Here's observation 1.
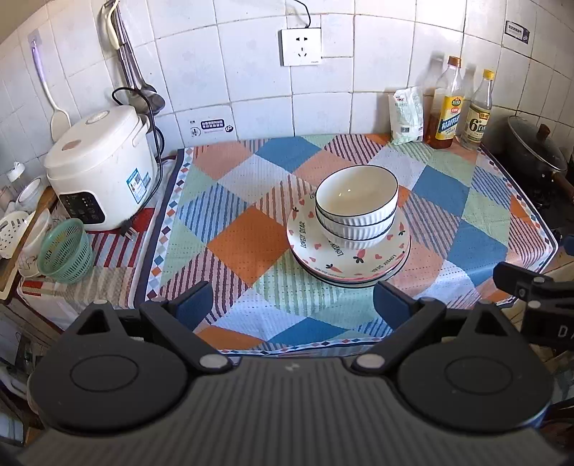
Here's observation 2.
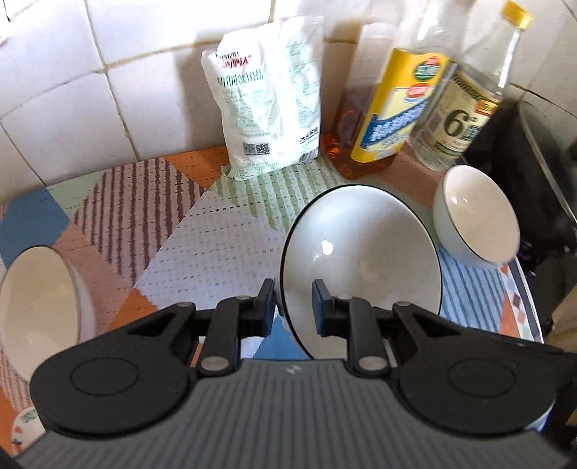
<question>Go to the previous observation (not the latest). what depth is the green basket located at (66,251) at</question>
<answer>45.2cm.</answer>
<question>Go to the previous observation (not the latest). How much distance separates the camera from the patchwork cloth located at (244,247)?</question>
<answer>That's 46.5cm.</answer>
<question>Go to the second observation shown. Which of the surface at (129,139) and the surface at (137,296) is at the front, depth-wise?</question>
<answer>Should be the surface at (137,296).</answer>
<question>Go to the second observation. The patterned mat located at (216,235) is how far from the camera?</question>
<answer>Roughly 24.4cm from the viewpoint.</answer>
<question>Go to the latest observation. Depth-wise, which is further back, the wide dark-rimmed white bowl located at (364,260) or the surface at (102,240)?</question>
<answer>The surface at (102,240), it's more distant.</answer>
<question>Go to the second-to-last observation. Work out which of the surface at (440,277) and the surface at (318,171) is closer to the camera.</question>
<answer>The surface at (440,277) is in front.</answer>
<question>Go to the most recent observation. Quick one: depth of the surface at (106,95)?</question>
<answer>Maybe 18.8cm.</answer>
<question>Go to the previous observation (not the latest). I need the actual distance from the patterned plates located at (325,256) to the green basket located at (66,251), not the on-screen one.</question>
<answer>It's about 56.7cm.</answer>
